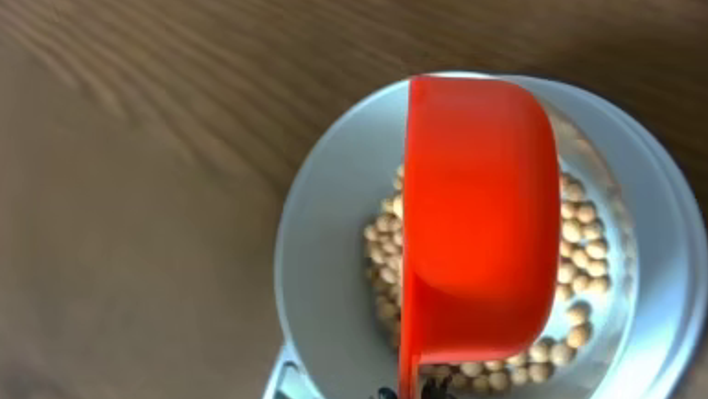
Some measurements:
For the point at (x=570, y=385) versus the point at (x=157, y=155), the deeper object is the point at (x=157, y=155).
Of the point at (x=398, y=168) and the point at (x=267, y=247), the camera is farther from the point at (x=267, y=247).
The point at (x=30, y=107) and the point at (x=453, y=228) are 18 inches apart.
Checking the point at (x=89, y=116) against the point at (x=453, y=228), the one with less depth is the point at (x=453, y=228).
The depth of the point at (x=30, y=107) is 19 inches.
